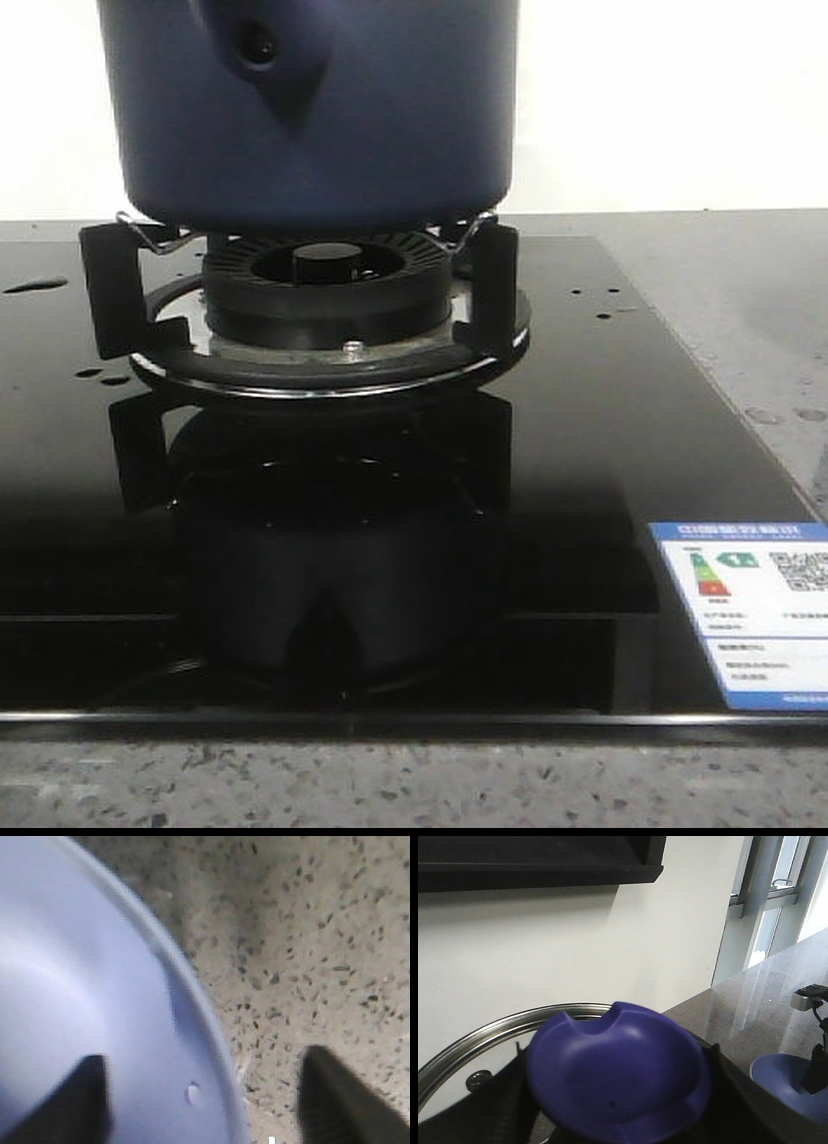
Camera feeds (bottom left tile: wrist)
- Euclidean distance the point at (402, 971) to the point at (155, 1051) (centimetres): 7
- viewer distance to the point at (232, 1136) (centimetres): 10
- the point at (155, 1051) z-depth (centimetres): 15
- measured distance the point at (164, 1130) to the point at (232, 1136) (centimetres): 5
